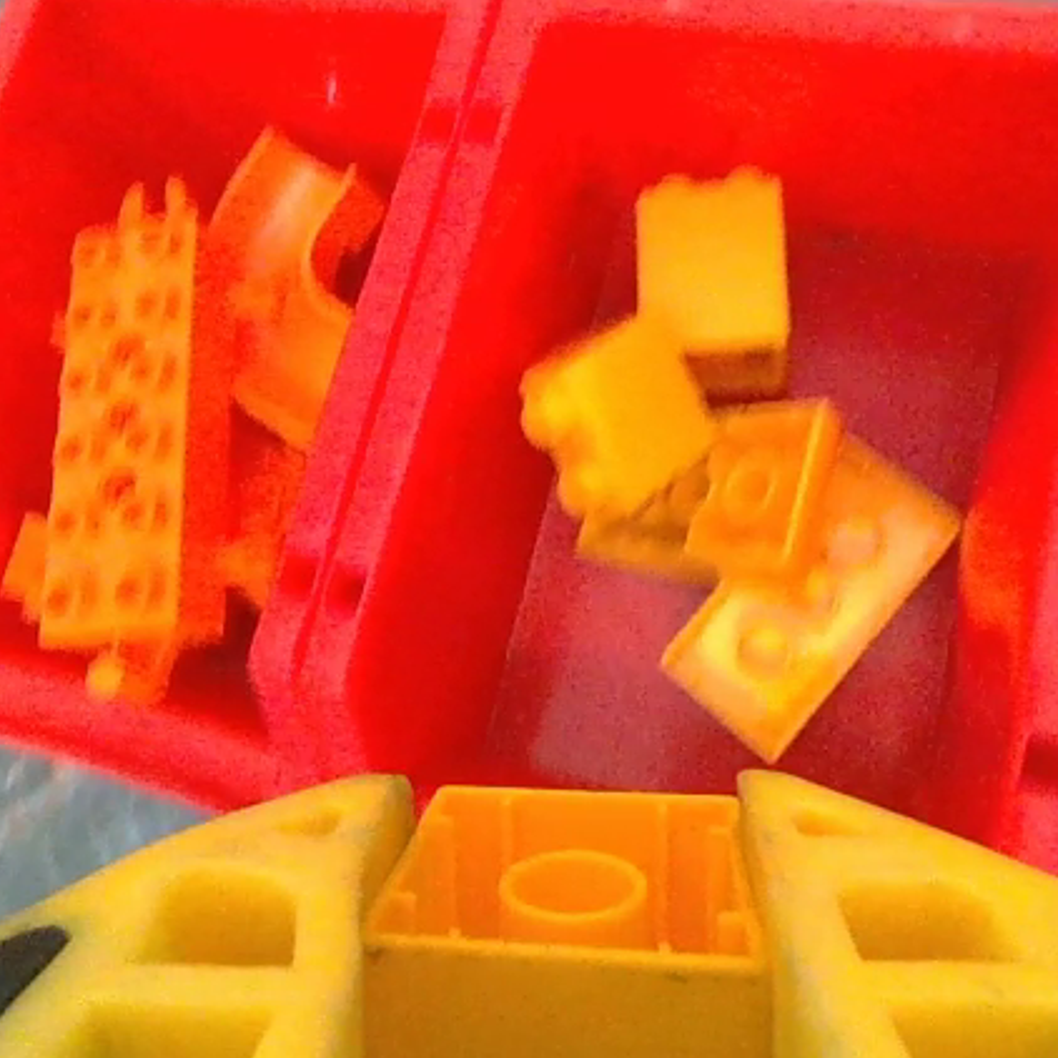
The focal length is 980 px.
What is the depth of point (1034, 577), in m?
0.147
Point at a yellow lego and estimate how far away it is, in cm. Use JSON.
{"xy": [713, 282], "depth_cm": 21.3}
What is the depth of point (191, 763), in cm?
20.7
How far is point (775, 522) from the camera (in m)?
0.187
